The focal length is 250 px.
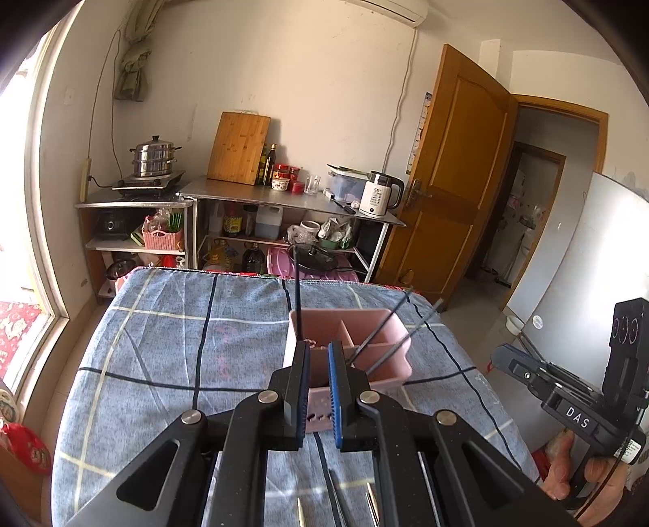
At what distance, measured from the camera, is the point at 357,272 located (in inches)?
60.66

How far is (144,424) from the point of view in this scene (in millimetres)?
225

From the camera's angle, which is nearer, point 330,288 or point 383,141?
point 330,288

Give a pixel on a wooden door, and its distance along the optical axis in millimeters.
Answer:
(454, 182), 1340 millimeters

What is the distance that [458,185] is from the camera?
1.360 meters

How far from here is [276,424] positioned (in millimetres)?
70

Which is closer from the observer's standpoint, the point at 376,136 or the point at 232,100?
the point at 232,100

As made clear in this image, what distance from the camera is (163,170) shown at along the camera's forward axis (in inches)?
40.16

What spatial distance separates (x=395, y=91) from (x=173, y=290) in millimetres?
1743

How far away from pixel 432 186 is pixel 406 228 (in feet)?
1.037

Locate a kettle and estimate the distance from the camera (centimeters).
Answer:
(379, 198), 121.8 centimeters

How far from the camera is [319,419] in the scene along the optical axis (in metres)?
0.292

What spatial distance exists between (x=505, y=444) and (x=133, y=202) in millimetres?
1526

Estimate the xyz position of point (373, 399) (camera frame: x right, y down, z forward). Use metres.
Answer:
(0.018, 0.039, 0.078)

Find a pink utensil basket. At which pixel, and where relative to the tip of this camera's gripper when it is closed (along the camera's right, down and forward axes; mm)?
(357, 324), offset (49, 21, 201)

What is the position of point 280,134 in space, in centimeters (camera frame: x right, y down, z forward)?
(-25.7, -92.0, 132.8)

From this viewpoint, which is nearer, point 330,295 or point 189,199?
point 330,295

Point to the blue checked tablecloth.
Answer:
[154,349]

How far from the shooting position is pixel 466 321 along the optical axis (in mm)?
2023

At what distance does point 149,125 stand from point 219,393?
1.656 metres

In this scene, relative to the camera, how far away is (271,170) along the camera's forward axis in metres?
1.395
